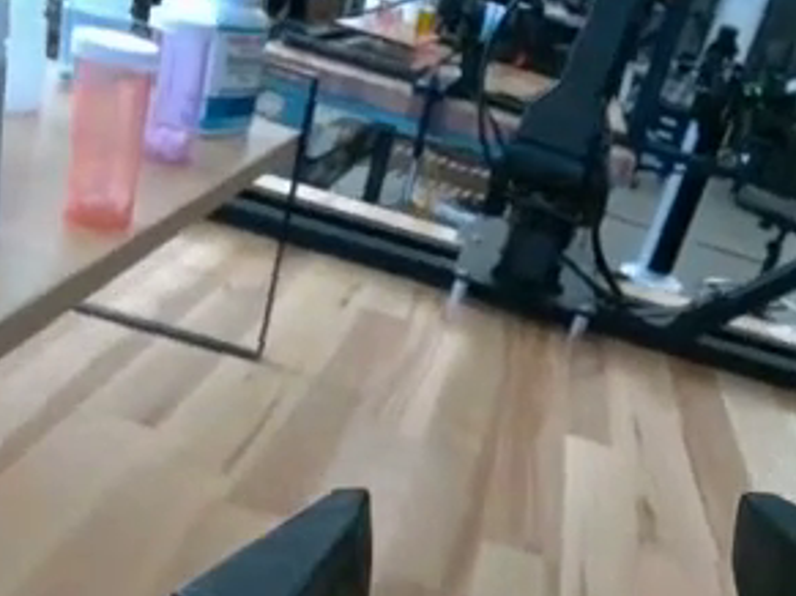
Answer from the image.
Question: Suppose a sheet of paper hides the photo's right half. Would most of the pink bottle seen at (116, 56) be hidden?
A: no
B: yes
Answer: A

Question: If the pink bottle seen at (116, 56) were slid sideways to the nearer side edge of the photo, which edge would it reach, right or left?
A: left
B: right
Answer: A

